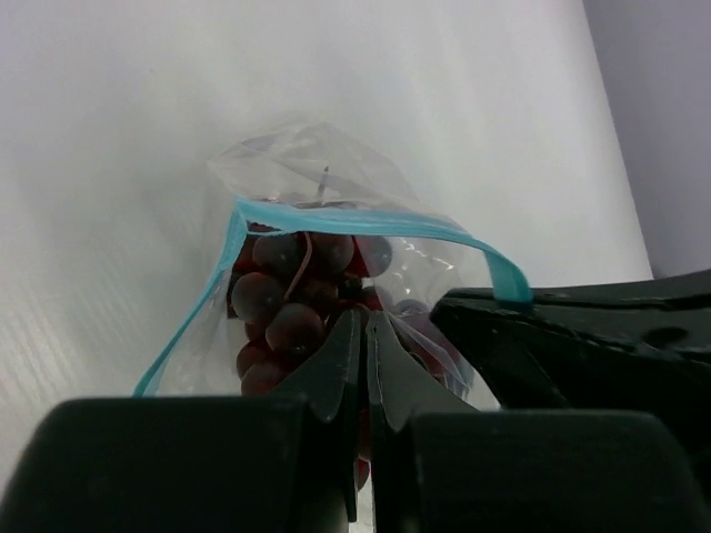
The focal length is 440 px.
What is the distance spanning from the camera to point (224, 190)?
22.1cm

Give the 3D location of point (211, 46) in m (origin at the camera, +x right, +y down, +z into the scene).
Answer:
(-0.076, -0.113, 0.220)

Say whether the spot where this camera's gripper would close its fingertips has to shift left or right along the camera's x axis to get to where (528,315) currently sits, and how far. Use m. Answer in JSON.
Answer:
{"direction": "right", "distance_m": 0.051}

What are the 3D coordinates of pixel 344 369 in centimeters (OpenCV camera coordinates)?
(-0.3, 2.2, 9.3)

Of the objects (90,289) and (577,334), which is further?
(90,289)

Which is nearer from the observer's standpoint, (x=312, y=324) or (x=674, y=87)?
(x=312, y=324)

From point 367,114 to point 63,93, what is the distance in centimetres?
15.9

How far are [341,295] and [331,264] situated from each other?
1.2cm

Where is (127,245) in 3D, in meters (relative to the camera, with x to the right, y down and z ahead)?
(-0.106, -0.010, 0.196)

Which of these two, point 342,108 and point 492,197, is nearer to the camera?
point 342,108

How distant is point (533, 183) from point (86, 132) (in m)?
0.318

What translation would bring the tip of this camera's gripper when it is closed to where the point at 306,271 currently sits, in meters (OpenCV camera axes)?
(-0.021, -0.018, 0.012)

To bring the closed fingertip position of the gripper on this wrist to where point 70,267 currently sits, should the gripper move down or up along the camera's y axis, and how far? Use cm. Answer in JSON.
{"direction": "up", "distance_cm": 1.9}

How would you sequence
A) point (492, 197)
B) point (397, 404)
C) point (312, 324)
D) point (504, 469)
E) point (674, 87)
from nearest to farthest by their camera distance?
point (504, 469), point (397, 404), point (312, 324), point (492, 197), point (674, 87)

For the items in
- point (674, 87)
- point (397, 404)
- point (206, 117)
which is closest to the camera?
point (397, 404)

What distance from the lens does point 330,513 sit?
0.064m

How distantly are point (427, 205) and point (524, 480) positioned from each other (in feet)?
0.895

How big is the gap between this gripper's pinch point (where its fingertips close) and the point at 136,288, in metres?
0.115

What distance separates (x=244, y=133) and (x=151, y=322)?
0.348ft

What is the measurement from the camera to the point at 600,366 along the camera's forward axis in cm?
11.8

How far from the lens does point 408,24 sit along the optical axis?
0.294 meters

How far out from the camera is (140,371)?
0.197 m

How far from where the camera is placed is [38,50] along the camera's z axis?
18.0 centimetres

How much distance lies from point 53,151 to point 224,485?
20.4cm

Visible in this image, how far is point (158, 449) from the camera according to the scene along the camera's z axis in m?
0.032

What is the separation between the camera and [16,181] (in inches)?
6.87

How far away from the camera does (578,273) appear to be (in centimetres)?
39.4
